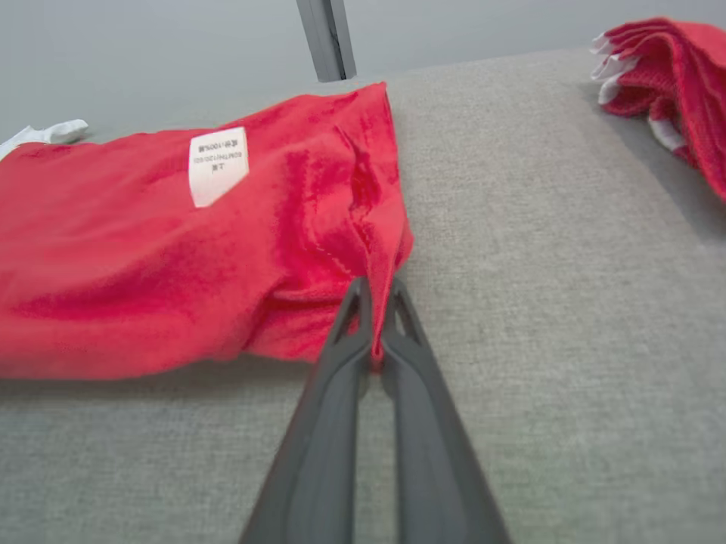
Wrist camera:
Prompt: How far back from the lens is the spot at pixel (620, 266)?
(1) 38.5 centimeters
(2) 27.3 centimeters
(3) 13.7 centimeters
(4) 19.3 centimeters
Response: 3

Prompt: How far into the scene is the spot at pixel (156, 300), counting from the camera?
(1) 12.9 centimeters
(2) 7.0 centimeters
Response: 1

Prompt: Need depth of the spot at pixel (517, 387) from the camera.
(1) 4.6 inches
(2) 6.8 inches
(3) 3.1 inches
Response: 1

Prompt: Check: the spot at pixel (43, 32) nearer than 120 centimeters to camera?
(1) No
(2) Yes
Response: 2

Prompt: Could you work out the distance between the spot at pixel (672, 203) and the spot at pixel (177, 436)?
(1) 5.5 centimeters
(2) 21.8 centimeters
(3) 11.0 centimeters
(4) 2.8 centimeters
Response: 2

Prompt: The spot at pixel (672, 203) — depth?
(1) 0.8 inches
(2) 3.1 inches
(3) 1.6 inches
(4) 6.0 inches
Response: 4

